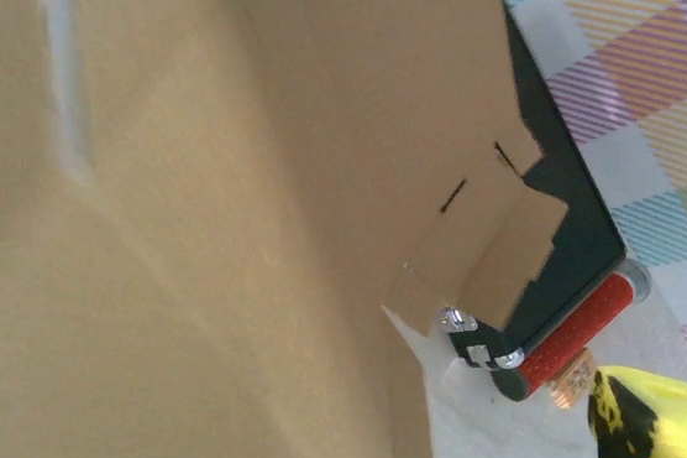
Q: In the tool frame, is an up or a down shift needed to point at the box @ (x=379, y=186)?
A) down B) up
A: A)
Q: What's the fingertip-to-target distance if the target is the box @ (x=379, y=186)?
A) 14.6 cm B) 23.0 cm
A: B)
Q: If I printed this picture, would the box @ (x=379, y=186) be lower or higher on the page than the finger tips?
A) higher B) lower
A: A)
